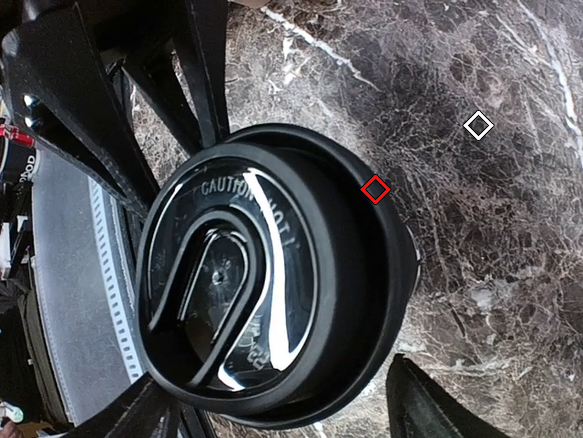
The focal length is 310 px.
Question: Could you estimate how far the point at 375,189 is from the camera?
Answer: 6.6 cm

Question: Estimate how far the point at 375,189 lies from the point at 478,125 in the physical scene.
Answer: 12.8 cm

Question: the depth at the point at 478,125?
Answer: 14.6 cm

